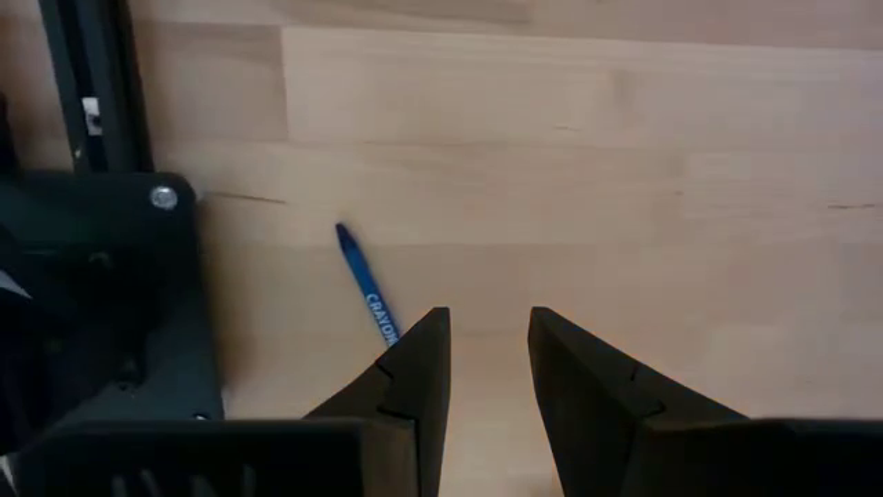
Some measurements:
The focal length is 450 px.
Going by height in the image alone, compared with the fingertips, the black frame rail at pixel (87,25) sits higher.
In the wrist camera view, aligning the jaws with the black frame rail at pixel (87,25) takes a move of 14.4 centimetres left and 7.9 centimetres up.
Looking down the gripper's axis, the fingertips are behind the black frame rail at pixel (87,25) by 8.7 centimetres.
